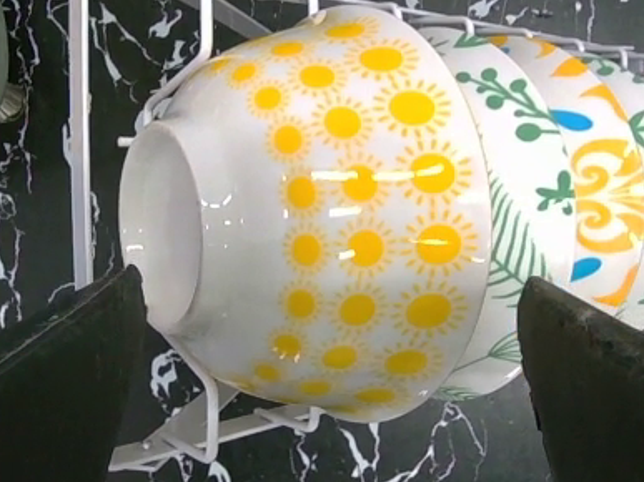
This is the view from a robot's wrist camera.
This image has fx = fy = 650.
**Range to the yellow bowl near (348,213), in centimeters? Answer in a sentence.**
It's roughly 14.1 cm from the lens.

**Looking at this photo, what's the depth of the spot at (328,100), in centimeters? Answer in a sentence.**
The depth is 14.6 cm.

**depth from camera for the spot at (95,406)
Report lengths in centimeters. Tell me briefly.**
12.1 cm from the camera.

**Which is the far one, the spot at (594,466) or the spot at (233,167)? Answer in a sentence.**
The spot at (233,167) is further away.

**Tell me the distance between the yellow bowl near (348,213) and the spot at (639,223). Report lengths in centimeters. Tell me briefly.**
approx 10.0 cm

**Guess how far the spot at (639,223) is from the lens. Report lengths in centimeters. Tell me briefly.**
About 18.9 cm.

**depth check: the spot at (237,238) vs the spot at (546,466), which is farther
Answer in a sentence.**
The spot at (546,466) is further.

